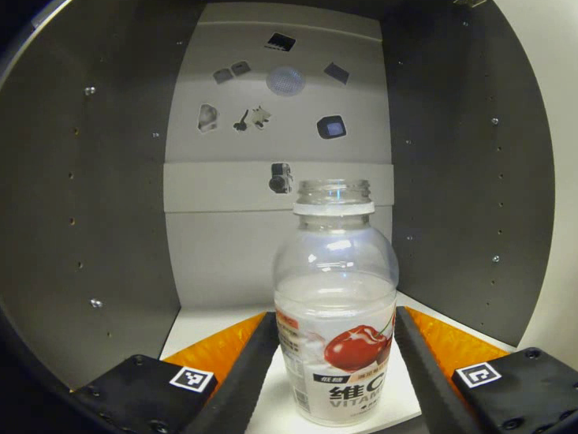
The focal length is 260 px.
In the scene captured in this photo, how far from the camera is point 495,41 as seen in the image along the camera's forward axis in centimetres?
13.2

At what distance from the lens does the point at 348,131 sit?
0.364m

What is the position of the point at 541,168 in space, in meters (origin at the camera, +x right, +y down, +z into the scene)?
(0.211, -0.043, 0.129)

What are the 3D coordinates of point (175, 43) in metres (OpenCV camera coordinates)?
(-0.173, -0.261, 0.243)

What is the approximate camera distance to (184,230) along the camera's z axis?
0.330 meters

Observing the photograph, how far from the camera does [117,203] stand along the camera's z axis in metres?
0.190

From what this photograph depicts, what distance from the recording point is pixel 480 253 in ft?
0.695

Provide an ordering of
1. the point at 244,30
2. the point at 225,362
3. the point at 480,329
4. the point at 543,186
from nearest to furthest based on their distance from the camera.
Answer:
the point at 225,362, the point at 543,186, the point at 480,329, the point at 244,30

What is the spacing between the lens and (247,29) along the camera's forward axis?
1.047 ft

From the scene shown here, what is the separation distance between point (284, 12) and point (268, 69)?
0.546ft

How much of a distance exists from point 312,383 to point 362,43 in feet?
1.792

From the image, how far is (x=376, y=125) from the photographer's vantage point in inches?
14.61

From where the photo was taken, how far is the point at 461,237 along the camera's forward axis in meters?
0.240

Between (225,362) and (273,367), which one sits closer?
(225,362)

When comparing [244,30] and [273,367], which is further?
[244,30]

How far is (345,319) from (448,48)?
36.3 cm

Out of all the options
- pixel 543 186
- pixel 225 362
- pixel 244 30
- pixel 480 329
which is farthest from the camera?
pixel 244 30

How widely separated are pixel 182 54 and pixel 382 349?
0.459 metres

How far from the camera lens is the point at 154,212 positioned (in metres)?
0.286

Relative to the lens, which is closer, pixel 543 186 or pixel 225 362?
pixel 225 362

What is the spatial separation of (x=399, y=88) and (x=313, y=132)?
0.558 ft

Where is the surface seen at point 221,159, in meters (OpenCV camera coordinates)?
(-0.097, -0.089, 0.335)

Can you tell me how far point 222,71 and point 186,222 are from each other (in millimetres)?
263
